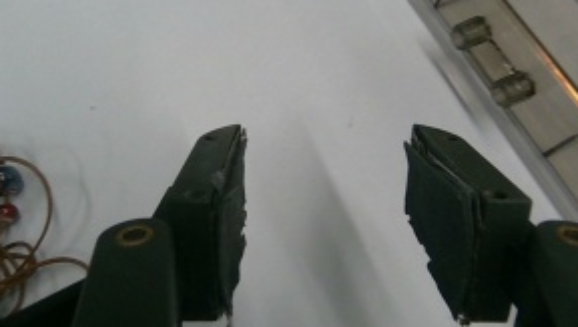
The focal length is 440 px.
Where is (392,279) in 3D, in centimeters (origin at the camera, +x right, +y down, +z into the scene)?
(3.3, 3.6, 14.0)

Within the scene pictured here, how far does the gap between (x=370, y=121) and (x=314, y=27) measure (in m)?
0.05

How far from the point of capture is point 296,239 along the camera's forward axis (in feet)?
0.47

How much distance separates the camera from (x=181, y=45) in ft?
0.55

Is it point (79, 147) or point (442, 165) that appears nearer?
point (442, 165)

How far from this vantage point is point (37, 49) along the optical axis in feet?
0.53

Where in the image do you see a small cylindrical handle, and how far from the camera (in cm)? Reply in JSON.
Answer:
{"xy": [492, 61], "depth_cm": 15.1}

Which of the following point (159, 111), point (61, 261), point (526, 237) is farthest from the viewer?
point (159, 111)

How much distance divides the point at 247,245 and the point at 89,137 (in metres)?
0.07

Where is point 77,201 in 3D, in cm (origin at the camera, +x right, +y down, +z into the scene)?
(-6.9, 1.2, 14.3)

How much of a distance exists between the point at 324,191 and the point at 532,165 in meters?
0.08

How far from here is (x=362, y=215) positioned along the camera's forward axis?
0.479 feet

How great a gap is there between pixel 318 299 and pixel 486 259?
0.07 m

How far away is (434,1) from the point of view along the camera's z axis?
178 millimetres

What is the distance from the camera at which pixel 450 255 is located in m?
0.08

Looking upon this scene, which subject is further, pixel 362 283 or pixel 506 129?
pixel 506 129

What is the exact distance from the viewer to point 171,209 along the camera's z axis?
0.07 m

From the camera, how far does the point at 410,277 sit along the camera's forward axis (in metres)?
0.14
